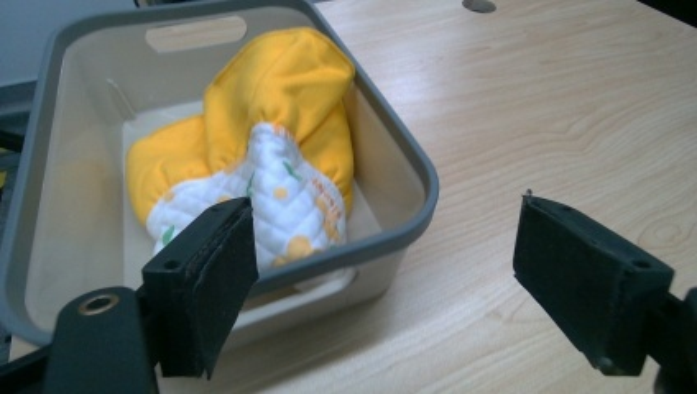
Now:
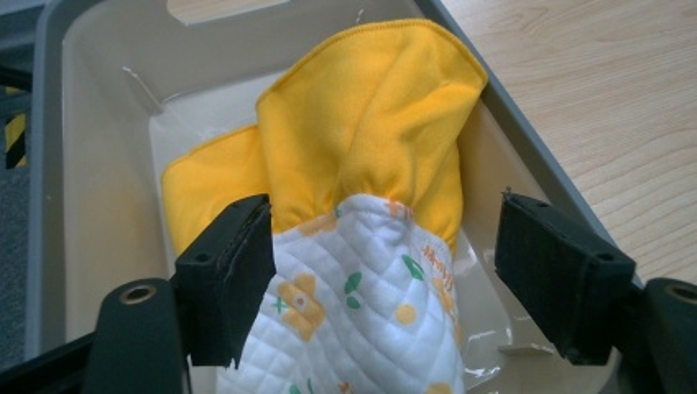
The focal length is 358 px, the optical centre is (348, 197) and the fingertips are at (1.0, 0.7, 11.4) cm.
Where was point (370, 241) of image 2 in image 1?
[261, 152]
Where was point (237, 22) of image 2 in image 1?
[199, 52]
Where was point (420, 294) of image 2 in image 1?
[293, 186]
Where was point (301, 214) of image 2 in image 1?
[226, 160]
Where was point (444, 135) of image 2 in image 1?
[321, 98]
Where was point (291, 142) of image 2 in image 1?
[224, 116]
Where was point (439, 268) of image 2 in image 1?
[326, 198]
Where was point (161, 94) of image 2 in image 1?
[136, 107]
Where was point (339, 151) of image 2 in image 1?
[248, 104]
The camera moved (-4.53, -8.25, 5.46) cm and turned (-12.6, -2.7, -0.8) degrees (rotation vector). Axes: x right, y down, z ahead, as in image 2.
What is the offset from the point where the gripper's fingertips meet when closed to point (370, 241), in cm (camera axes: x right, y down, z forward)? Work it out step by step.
In image 1: (261, 152)
Lens distortion: small
Without the rotation = (261, 152) rotated by (12.6, 2.7, 0.8) degrees = (276, 68)
Parallax in y = 68 - 241 = -173 px
Pixels from centre = 68 - 197 = -129 px
Depth = (focal length * move down - pixels from centre * move ahead) / parallax = (358 * (-8.25) - (-129) * 5.46) / (-173) = (-2953.5 - (-704.34)) / (-173) = -2249.16 / (-173) = 13.0 cm
Right of the camera = (x - centre x) * depth / focal length = (370 - 348) * 13.0 / 358 = 0.8 cm
Down from the camera = (y - centre y) * depth / focal length = (241 - 197) * 13.0 / 358 = 1.6 cm
Offset = (right, down, depth) - fingertips = (0.8, 1.6, 13.0) - (1.0, 0.7, 11.4) = (-0.2, 0.9, 1.6) cm
Between the fingers? maybe
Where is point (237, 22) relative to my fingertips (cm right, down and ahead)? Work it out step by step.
In image 1: (199, 52)
Lens distortion: small
Without the rotation = (199, 52) rotated by (12.6, 2.7, 0.8) degrees = (204, -49)
Parallax in y = -49 - 22 = -71 px
Pixels from centre = -49 - 197 = -246 px
Depth = (focal length * move down - pixels from centre * move ahead) / parallax = (358 * (-8.25) - (-246) * 5.46) / (-71) = (-2953.5 - (-1343.16)) / (-71) = -1610.34 / (-71) = 22.7 cm
Right of the camera = (x - centre x) * depth / focal length = (237 - 348) * 22.7 / 358 = -7.0 cm
Down from the camera = (y - centre y) * depth / focal length = (22 - 197) * 22.7 / 358 = -11.1 cm
Offset = (right, down, depth) - fingertips = (-7.0, -11.1, 22.7) - (1.0, 0.7, 11.4) = (-8.0, -11.8, 11.3) cm
Between the fingers? no
